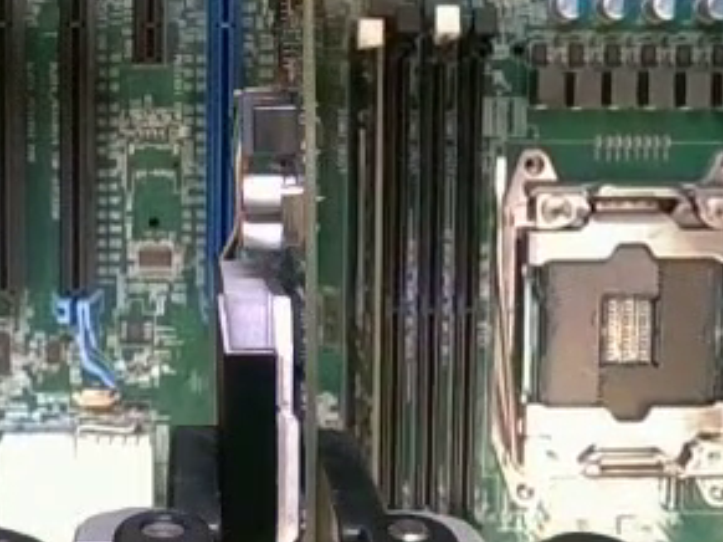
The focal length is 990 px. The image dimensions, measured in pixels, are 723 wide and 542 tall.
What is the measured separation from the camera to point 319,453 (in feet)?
0.519

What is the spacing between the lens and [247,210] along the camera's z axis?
163 mm

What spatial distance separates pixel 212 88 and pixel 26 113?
0.053m

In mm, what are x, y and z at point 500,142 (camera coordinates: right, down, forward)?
(38, -36, 284)

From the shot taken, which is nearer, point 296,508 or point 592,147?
point 296,508

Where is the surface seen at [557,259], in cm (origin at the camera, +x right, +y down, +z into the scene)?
(5.3, -0.4, 28.8)

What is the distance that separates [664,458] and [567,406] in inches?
1.23

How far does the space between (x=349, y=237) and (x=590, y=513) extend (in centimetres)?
10.6

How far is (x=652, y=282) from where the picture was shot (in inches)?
11.59

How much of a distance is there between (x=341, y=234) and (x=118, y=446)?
87 mm

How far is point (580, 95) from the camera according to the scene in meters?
0.278

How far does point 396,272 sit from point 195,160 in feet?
0.212

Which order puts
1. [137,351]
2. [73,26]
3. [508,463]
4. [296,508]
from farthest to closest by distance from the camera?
[508,463], [137,351], [73,26], [296,508]

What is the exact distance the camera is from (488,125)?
283 millimetres

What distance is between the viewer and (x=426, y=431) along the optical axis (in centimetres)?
29.3

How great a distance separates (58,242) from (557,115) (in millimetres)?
145

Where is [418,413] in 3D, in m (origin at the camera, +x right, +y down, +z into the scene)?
(0.015, 0.040, 0.291)

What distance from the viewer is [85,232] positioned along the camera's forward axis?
0.268 m

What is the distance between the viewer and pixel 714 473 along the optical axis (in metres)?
0.306

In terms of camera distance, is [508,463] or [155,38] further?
[508,463]

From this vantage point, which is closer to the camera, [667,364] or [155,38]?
[155,38]

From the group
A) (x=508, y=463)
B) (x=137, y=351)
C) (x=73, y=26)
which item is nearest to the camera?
(x=73, y=26)

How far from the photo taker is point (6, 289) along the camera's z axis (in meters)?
0.267
